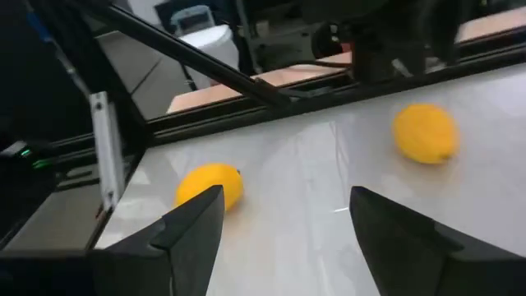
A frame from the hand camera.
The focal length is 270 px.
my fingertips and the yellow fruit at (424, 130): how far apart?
7.6 inches
